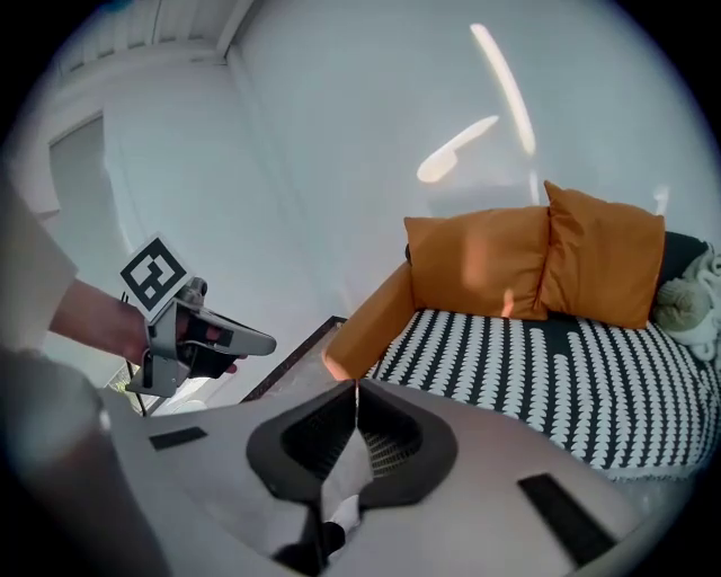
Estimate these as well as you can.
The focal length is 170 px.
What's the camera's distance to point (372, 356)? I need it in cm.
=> approximately 52.9 cm
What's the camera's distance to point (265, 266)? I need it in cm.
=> approximately 106.2 cm
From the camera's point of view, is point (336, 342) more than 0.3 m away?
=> yes
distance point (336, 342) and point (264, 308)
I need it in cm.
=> approximately 85.2 cm
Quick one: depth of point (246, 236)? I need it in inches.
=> approximately 37.2 in
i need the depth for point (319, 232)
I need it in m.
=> approximately 1.103 m
